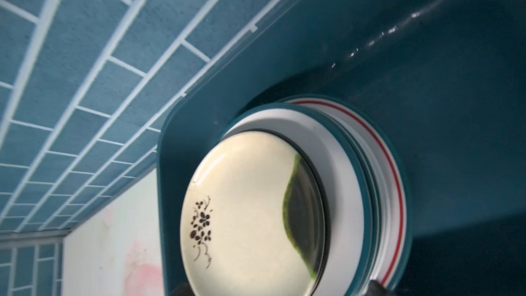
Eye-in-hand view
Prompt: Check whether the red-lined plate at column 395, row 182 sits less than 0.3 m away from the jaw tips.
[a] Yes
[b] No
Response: a

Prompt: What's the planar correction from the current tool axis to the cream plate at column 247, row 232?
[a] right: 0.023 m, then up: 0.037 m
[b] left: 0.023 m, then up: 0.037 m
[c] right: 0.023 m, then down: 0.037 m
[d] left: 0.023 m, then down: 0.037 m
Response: d

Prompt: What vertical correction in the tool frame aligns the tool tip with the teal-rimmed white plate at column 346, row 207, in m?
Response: Up: 0.009 m

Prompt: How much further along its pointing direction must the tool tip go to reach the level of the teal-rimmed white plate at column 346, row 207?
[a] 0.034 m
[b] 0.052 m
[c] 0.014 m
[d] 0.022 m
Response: b

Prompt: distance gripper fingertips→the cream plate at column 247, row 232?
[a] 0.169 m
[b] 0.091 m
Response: b

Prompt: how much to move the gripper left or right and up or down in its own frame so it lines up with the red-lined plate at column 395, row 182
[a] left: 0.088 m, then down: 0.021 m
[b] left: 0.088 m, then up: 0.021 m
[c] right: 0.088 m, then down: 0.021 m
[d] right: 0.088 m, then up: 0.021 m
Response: d

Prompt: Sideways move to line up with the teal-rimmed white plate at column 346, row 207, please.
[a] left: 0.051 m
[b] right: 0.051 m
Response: b

